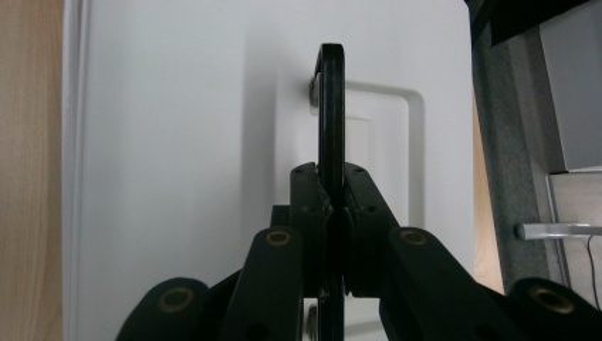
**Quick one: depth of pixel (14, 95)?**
about 0.25 meters

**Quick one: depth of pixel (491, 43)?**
about 1.38 meters

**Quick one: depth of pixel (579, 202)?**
about 1.67 meters

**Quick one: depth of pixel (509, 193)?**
about 1.47 meters

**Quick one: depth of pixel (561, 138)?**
about 1.64 meters

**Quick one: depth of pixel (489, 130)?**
about 1.48 meters

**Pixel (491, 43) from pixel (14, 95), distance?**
about 1.66 meters

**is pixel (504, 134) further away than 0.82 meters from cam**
yes

